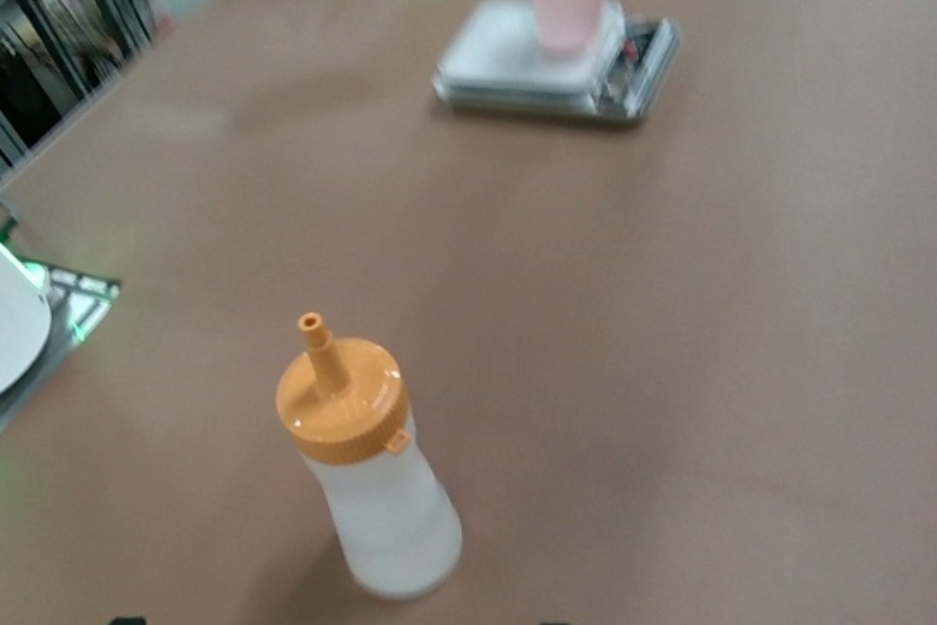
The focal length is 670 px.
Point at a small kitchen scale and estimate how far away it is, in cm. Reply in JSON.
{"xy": [496, 69], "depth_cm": 60.6}
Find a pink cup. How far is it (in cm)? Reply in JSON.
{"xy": [568, 6], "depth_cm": 55.8}
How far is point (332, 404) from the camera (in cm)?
26.2
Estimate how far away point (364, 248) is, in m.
0.56
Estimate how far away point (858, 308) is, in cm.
43.0
